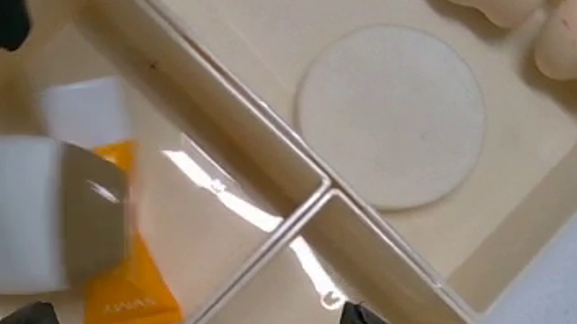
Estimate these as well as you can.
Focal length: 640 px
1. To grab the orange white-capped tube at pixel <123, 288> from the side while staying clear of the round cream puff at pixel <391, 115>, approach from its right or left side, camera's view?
left
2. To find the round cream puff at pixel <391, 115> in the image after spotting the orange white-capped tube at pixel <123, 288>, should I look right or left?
right
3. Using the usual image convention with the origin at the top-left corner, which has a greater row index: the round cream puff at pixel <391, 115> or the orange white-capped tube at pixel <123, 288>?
the orange white-capped tube
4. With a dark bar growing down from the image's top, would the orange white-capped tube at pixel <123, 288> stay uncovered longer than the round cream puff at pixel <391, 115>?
yes
